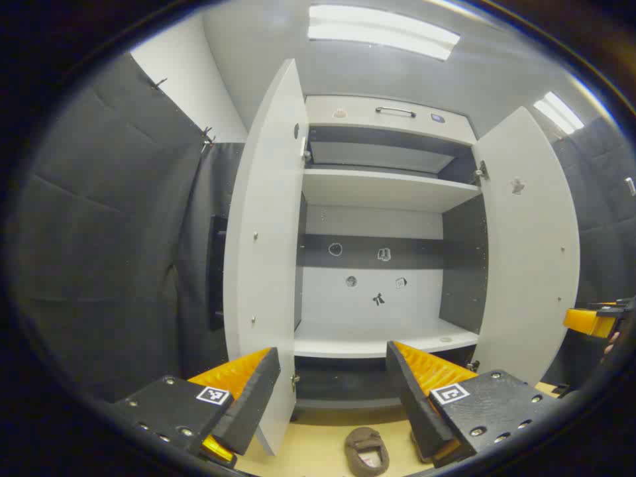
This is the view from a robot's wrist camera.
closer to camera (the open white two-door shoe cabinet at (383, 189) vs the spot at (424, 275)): The open white two-door shoe cabinet at (383, 189)
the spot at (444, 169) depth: 0.623 metres
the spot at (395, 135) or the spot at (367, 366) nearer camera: The spot at (395, 135)
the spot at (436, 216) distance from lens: 0.663 metres
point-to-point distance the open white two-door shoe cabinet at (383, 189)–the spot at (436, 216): 0.284 metres
